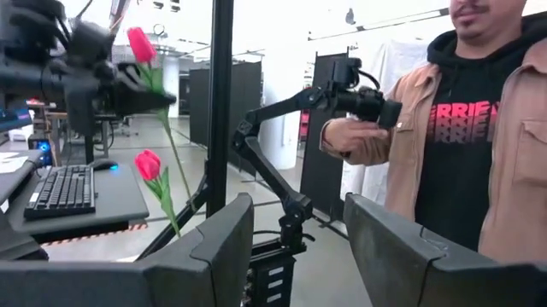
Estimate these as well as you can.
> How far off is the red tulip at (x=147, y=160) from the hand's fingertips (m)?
about 0.442 meters
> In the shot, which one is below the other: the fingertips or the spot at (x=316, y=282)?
the spot at (x=316, y=282)
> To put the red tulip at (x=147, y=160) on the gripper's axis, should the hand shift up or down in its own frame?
down
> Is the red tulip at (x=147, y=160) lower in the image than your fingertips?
no
